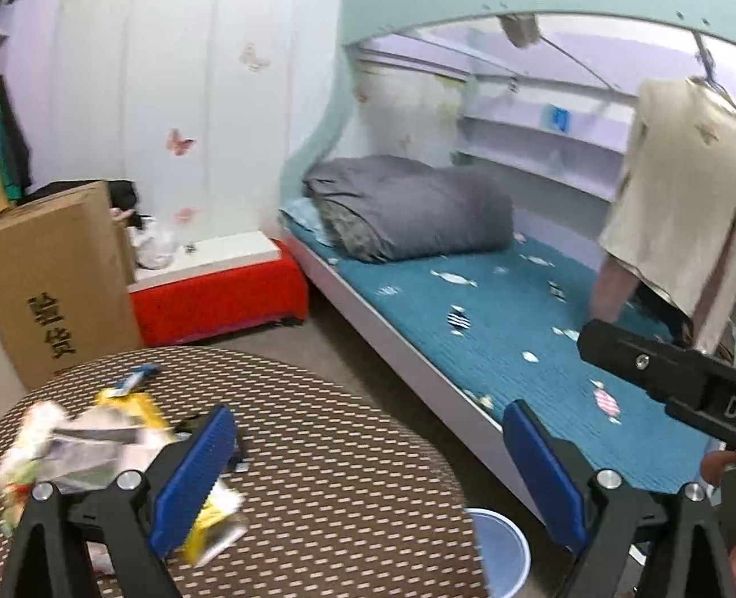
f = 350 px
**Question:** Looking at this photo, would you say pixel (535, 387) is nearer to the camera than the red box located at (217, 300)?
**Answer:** yes

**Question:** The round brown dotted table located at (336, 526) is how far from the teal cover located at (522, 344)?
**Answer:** Looks like 84.8 centimeters.

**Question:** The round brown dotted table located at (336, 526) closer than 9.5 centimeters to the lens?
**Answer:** no

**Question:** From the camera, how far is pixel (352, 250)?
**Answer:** About 129.1 centimeters from the camera.

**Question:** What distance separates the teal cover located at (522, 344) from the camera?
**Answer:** Its depth is about 93.5 centimeters.

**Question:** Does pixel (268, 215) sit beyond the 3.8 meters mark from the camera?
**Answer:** no

